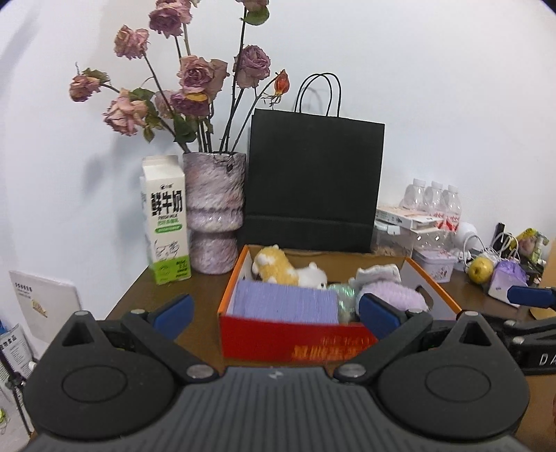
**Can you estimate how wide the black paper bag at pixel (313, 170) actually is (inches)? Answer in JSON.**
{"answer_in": 9.8}

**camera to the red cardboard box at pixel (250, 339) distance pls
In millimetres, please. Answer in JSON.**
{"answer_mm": 276}

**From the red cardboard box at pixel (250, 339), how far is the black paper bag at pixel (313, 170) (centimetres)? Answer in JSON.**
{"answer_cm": 31.3}

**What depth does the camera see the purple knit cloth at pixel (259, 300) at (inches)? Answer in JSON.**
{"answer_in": 13.1}

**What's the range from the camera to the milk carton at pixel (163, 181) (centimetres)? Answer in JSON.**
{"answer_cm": 40.0}

